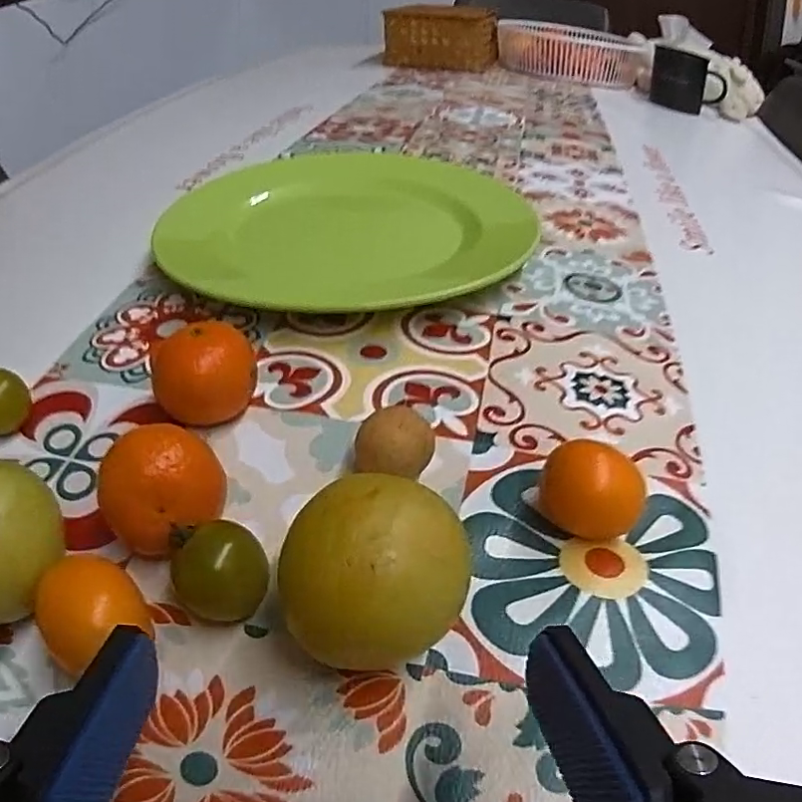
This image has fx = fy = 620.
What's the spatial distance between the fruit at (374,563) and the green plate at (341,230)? Roughly 10.1 inches.
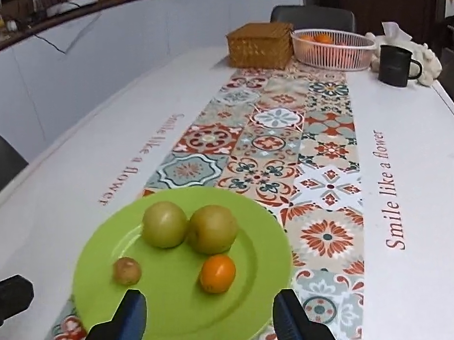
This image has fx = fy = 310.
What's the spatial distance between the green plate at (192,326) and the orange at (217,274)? Roughly 2.0 inches.
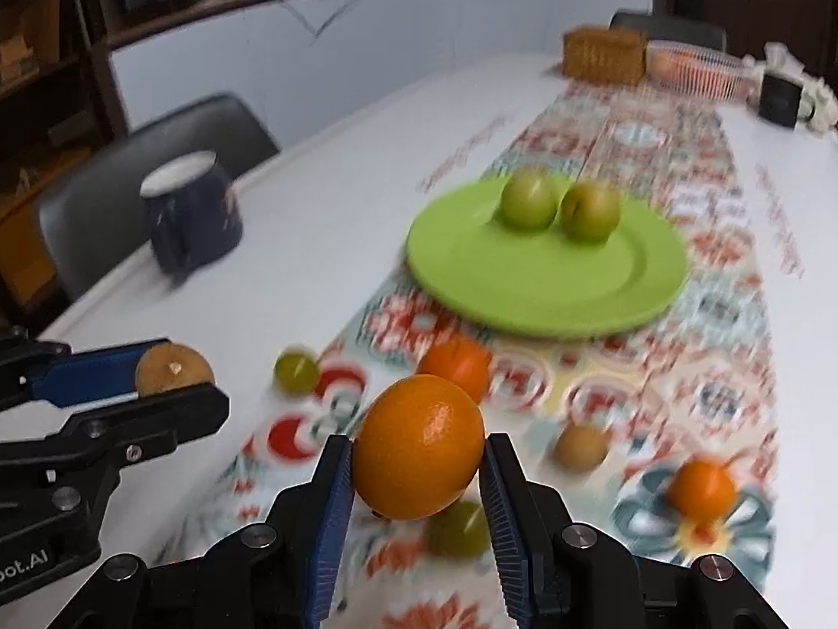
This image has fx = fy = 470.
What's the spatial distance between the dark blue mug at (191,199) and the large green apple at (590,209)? Roughly 12.8 inches.
